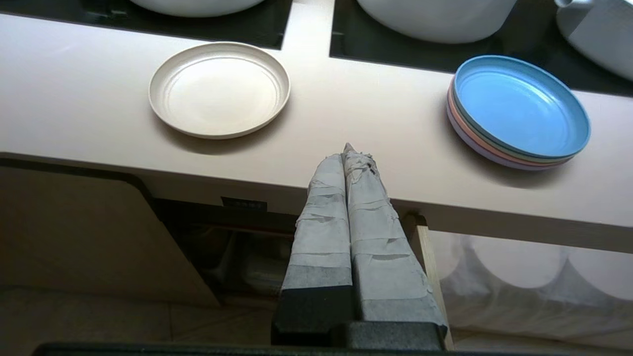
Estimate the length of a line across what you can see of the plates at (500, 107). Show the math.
True size ~ 19.5 cm
Opposite edges: (450, 82), (583, 148)
Size in the image = sqrt((583 - 450)**2 + (148 - 82)**2) = 148 px
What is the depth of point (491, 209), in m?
0.42
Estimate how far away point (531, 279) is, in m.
0.81
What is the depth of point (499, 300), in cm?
82.6
